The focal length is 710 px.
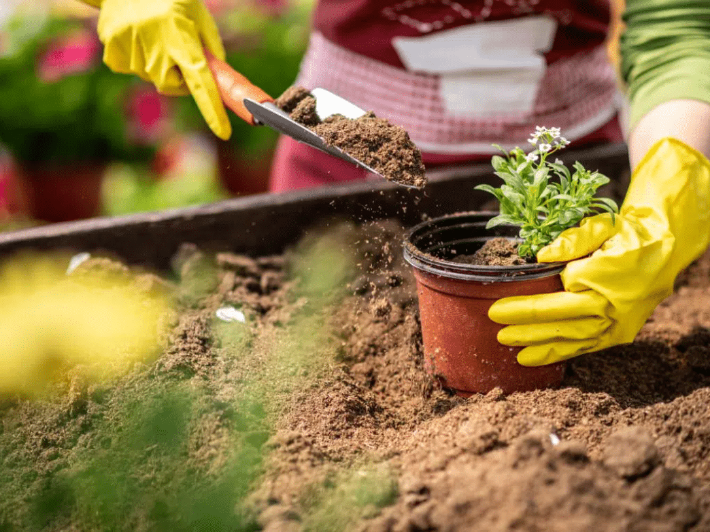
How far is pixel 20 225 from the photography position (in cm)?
356

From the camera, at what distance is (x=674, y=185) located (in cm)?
170

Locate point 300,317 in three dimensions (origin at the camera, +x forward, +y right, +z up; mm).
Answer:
(1848, -140, -134)

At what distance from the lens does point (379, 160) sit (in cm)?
155

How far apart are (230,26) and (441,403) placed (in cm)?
299

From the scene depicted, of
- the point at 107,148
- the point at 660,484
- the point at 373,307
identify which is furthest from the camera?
the point at 107,148

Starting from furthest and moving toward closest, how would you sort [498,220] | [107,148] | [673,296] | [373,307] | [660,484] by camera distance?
[107,148]
[673,296]
[373,307]
[498,220]
[660,484]

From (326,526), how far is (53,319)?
0.93m

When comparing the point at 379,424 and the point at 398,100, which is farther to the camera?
the point at 398,100

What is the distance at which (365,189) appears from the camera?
2.15 metres

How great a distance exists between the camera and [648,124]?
1944 millimetres

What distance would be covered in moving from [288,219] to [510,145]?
777 mm

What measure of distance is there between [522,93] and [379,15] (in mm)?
509

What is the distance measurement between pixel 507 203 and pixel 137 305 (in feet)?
3.09

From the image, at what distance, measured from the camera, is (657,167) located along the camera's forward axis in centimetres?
174

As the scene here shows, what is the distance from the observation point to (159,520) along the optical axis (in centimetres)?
123

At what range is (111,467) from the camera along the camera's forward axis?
1.34 meters

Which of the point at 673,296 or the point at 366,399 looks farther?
the point at 673,296

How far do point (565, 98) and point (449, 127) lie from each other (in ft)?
1.33

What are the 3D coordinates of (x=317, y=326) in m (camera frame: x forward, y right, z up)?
(1.81, -0.10, -0.15)

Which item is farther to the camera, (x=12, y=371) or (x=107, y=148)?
(x=107, y=148)

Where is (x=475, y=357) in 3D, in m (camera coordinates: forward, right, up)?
(1.52, 0.25, -0.19)

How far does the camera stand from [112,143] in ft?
11.8
